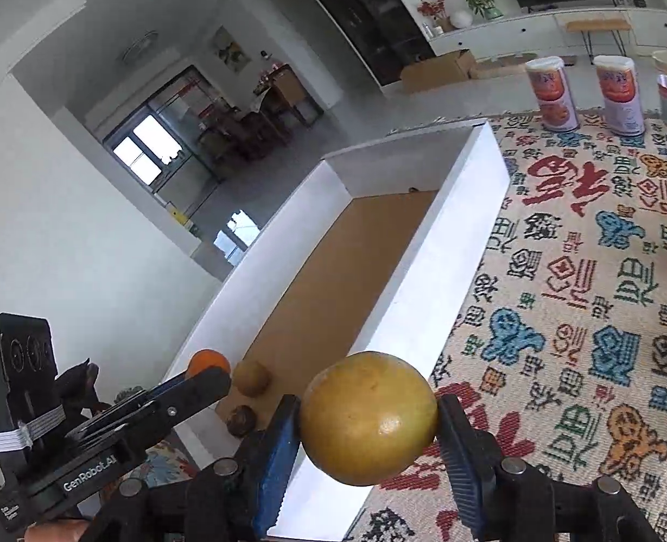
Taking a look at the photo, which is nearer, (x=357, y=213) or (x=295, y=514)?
(x=295, y=514)

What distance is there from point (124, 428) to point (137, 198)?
3349mm

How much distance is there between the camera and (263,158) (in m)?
4.21

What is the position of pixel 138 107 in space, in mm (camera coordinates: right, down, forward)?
(-2941, -2535, 3962)

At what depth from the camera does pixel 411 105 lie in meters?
2.48

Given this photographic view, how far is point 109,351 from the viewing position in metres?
1.63

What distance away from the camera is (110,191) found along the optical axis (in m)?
1.59

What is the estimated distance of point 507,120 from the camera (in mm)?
518

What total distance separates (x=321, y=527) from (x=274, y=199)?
2.69 metres

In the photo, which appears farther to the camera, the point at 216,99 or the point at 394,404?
the point at 216,99

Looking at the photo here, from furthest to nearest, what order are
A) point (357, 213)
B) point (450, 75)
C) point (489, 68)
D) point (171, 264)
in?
point (450, 75) > point (489, 68) > point (171, 264) > point (357, 213)

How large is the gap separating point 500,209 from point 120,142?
17.310 feet

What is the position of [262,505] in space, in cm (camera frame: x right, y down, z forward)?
(-1.8, 5.5, 6.4)

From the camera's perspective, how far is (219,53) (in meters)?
4.00

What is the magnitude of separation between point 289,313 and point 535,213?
36.6 cm

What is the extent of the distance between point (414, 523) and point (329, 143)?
304.3cm

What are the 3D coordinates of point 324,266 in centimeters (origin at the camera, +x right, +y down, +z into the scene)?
(-1.3, -0.7, 51.9)

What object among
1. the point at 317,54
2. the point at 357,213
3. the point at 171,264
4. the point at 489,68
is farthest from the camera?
the point at 317,54

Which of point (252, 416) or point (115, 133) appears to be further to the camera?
point (115, 133)

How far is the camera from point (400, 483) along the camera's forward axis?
23.6cm

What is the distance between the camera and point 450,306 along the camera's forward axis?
308 mm

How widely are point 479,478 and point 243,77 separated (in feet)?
17.45

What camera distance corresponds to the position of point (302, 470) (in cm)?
19.6
